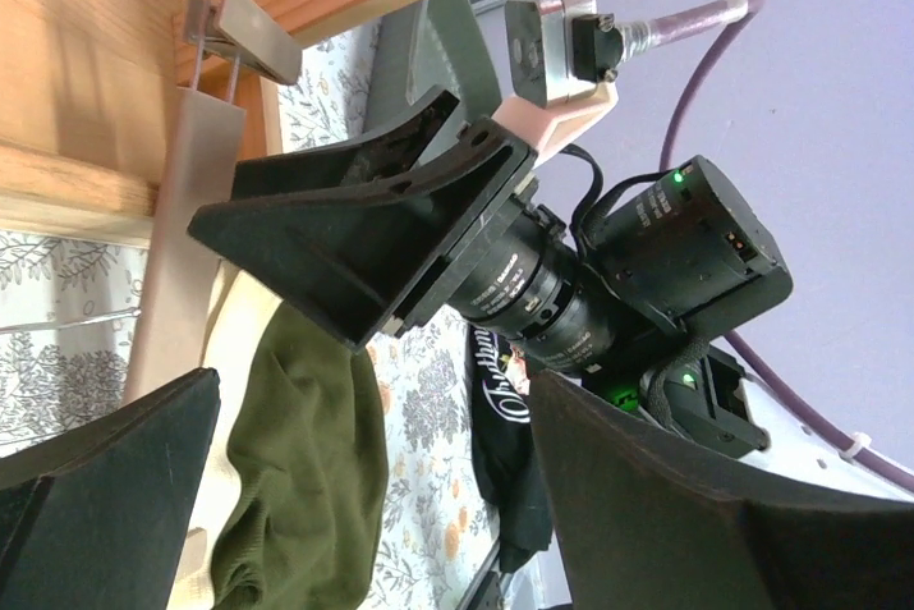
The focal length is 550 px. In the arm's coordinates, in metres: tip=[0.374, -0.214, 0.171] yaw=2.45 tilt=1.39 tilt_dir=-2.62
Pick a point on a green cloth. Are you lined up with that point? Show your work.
Green cloth: at (294, 549)
Going straight down, the gripper lands at: (24, 411)
Error right in the picture: about 0.160 m
Error up in the picture: about -0.066 m
Picture right, in the arm's axes = (cos(yaw), sin(yaw)) = (cos(2.45), sin(2.45)) = (-0.770, 0.638)
Picture up, in the arm's axes = (-sin(yaw), cos(yaw)) = (-0.638, -0.770)
Move = error right * picture right + error up * picture up = 0.160 * (-0.770, 0.638) + (-0.066) * (-0.638, -0.770) = (-0.081, 0.153) m
New position = tip + move = (0.374, -0.214) + (-0.081, 0.153) = (0.293, -0.061) m
Length of the move = sqrt((-0.081)^2 + 0.153^2) = 0.173 m
Lined up (within 0.02 m)? 0.173 >= 0.02, so no
